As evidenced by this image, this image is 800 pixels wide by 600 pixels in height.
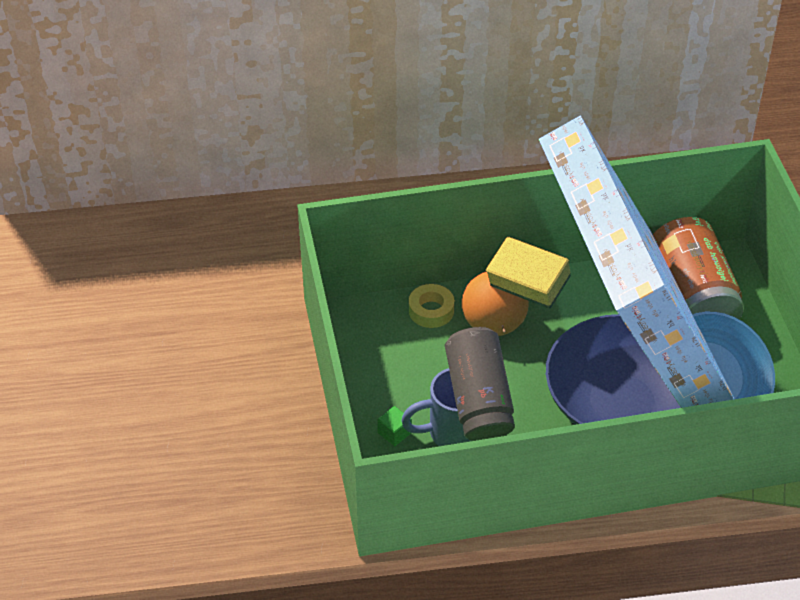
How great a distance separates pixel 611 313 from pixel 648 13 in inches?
16.51

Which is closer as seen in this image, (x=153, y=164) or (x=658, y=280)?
(x=658, y=280)

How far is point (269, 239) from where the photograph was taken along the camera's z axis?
2163mm

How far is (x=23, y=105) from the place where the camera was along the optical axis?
2.15 m

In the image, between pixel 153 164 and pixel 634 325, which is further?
pixel 153 164

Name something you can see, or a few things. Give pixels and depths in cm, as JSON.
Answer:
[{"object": "box", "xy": [633, 267], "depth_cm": 168.4}]

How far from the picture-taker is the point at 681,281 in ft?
6.57

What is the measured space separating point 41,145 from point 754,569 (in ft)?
4.69

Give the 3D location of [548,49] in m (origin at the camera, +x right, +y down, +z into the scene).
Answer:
(0.201, -0.339, 2.195)

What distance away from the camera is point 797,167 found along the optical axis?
349.7cm

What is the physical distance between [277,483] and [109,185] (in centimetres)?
59.3

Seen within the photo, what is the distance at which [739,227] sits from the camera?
2141 mm

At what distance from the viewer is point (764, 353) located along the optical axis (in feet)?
6.30

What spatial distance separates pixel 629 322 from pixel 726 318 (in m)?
0.29

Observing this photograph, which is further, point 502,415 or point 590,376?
point 590,376

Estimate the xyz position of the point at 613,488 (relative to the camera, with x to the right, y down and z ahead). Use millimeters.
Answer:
(240, 212, 1825)

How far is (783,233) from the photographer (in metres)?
2.02

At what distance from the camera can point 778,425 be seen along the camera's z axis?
1.80m
